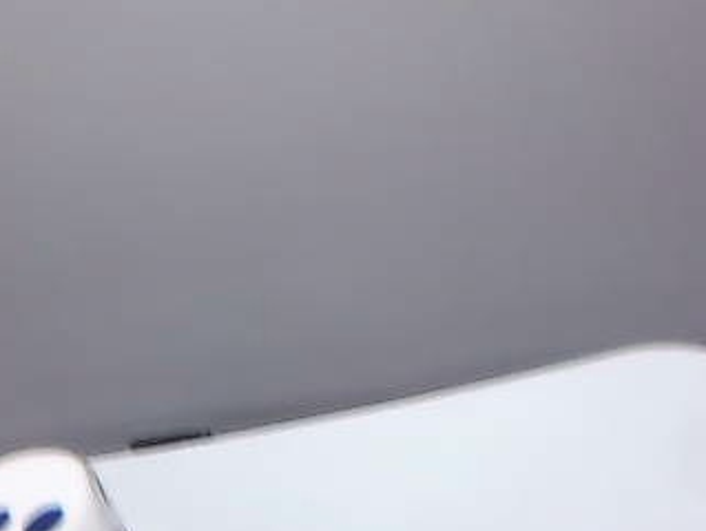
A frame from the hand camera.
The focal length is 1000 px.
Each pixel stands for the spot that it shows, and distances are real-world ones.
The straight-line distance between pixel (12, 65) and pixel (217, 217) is 21.2 cm.
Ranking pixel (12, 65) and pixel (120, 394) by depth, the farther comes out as pixel (120, 394).
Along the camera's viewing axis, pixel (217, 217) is 87.5 cm out.
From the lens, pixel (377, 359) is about 93.7 cm away.
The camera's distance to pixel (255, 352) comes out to 95.3 cm.
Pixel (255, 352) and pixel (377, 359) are 11.5 cm apart.
